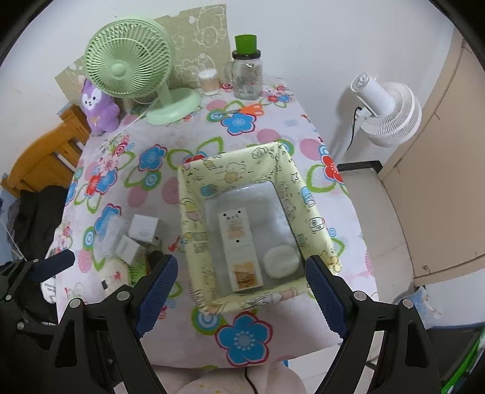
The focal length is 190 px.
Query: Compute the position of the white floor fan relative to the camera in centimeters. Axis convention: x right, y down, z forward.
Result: [50.2, -33.0, 44.0]
